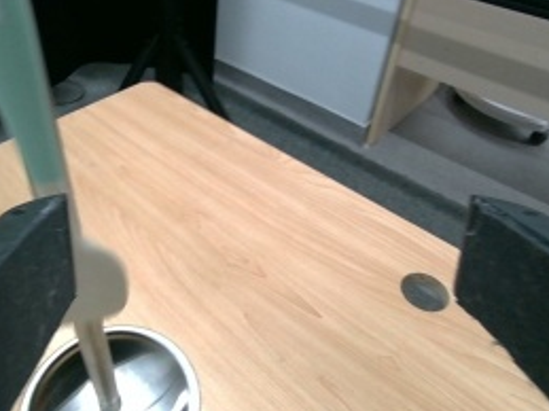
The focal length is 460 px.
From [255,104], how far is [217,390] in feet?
5.258

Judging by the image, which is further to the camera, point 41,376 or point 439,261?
point 439,261

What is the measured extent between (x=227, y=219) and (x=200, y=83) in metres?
0.996

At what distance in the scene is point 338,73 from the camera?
164.1 cm

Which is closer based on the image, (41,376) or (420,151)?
(41,376)

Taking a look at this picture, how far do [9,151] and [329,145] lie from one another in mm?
1279

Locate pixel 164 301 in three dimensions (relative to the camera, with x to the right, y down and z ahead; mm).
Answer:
(-112, 97, 460)

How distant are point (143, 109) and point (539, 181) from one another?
1489mm

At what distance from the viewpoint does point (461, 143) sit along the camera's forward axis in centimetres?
181.8

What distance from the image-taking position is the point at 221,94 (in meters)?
1.936

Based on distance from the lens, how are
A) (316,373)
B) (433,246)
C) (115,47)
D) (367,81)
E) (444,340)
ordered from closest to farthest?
(316,373), (444,340), (433,246), (367,81), (115,47)

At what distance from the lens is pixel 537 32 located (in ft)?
4.104

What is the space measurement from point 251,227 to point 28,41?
443mm

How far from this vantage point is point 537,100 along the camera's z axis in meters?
1.338

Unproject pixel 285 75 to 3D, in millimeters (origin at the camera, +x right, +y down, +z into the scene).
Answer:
(38, -509, 1792)

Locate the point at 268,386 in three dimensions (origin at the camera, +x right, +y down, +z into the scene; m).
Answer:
(-0.007, 0.158, 0.411)

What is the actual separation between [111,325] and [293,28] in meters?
1.458

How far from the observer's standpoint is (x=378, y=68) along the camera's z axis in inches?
60.79

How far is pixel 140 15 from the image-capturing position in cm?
189.3

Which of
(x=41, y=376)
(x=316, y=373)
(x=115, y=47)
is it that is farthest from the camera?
(x=115, y=47)

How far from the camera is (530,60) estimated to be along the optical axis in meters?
1.294

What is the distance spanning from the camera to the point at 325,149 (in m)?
1.712

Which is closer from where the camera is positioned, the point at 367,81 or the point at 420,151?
the point at 367,81
